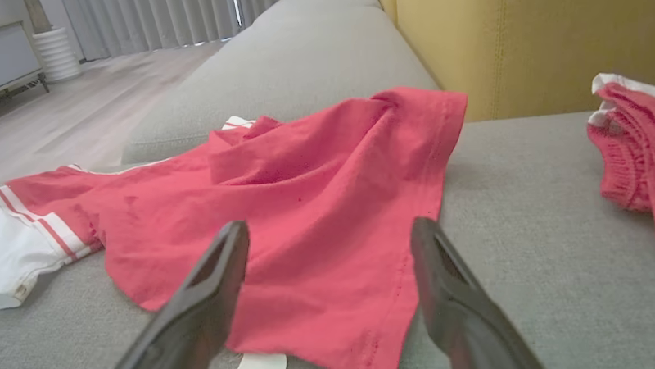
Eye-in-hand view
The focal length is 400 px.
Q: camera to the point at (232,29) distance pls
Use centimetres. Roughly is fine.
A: 366 centimetres
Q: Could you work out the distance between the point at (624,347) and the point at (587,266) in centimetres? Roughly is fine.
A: 5 centimetres
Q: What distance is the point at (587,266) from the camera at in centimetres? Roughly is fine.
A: 22 centimetres
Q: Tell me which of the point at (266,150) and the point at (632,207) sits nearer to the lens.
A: the point at (632,207)
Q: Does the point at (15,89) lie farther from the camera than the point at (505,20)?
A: yes
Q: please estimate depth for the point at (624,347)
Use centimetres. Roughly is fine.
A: 18 centimetres
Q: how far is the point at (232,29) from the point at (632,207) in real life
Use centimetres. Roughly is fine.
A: 384 centimetres
